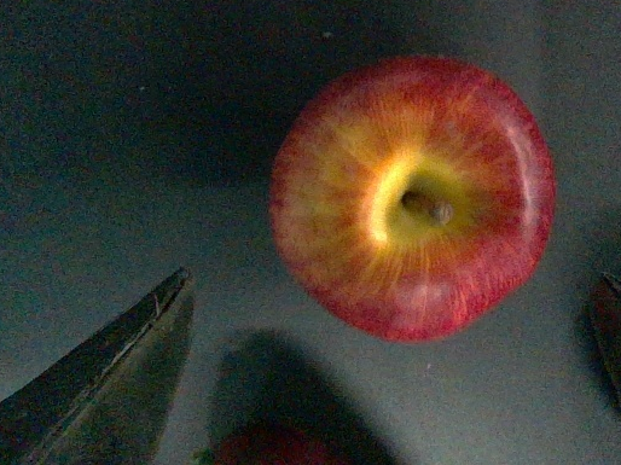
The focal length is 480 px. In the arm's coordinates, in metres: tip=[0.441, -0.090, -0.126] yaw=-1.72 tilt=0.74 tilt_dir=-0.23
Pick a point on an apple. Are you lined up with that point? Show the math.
Apple: at (415, 197)
Going straight down, the gripper lands at: (383, 288)
Gap right in the picture ≈ 0.007 m
Gap up in the picture ≈ 0.021 m
Picture right, in the arm's axes = (cos(yaw), sin(yaw)) = (cos(-1.72), sin(-1.72)) = (-0.149, -0.989)
Picture up, in the arm's axes = (-sin(yaw), cos(yaw)) = (0.989, -0.149)
Move = gap right × picture right + gap up × picture up = 0.007 × (-0.149, -0.989) + 0.021 × (0.989, -0.149) = (0.020, -0.010) m
Target = tip + move = (0.441, -0.090) + (0.020, -0.010) = (0.461, -0.100) m
Length of the move = √(0.020² + (-0.010)²) = 0.022 m
Lined up (within 0.02 m)? 0.022 ≥ 0.02, so no
